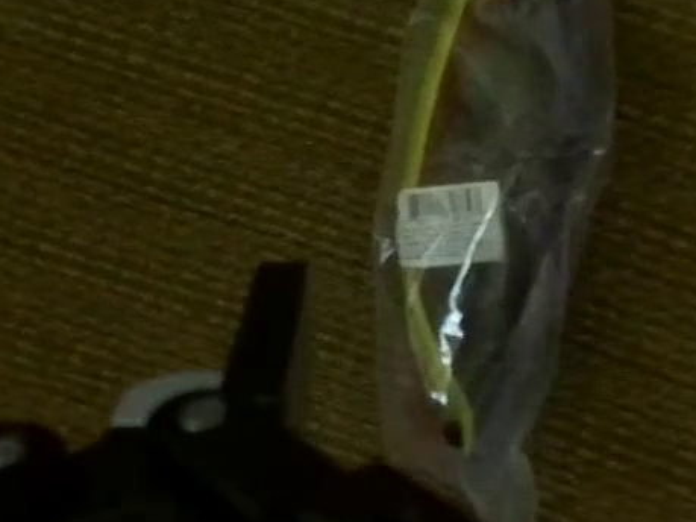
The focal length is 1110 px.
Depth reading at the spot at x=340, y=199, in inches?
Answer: 10.7 inches
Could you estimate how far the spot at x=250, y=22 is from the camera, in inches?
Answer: 10.9 inches
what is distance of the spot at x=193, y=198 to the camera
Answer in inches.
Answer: 11.0 inches
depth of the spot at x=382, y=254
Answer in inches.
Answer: 10.4 inches
